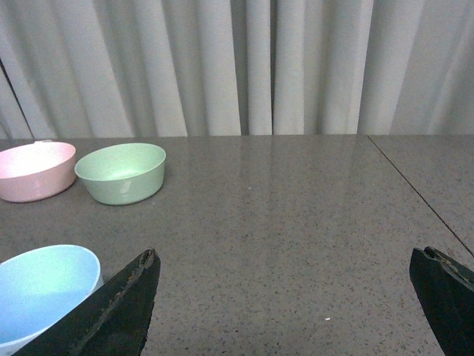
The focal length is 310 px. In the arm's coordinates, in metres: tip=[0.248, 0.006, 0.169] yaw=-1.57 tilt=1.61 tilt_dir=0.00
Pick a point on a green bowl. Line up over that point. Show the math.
Green bowl: at (129, 181)
Spot straight below the gripper: below the image
Error right in the image ~ -0.162 m
Error up in the image ~ 0.264 m
Image right, in the arm's axes = (cos(yaw), sin(yaw)) = (cos(-1.57), sin(-1.57)) = (0.001, -1.000)
Image up, in the arm's axes = (-sin(yaw), cos(yaw)) = (1.000, 0.001)
Move = error right * image right + error up * image up = -0.162 * (0.001, -1.000) + 0.264 * (1.000, 0.001) = (0.264, 0.162) m
Target = tip + move = (0.248, 0.006) + (0.264, 0.162) = (0.512, 0.168) m
Distance to move = sqrt(0.264**2 + 0.162**2) = 0.310 m
Lined up before moving (within 0.02 m)? 0.310 >= 0.02, so no
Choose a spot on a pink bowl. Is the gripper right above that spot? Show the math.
Pink bowl: at (45, 170)
Spot straight below the gripper: below the image
Error right in the image ~ -0.279 m
Error up in the image ~ 0.286 m
Image right, in the arm's axes = (cos(yaw), sin(yaw)) = (cos(-1.57), sin(-1.57)) = (0.001, -1.000)
Image up, in the arm's axes = (-sin(yaw), cos(yaw)) = (1.000, 0.001)
Move = error right * image right + error up * image up = -0.279 * (0.001, -1.000) + 0.286 * (1.000, 0.001) = (0.286, 0.279) m
Target = tip + move = (0.248, 0.006) + (0.286, 0.279) = (0.534, 0.285) m
Distance to move = sqrt(0.286**2 + 0.279**2) = 0.400 m
Lined up (within 0.02 m)? 0.400 >= 0.02, so no
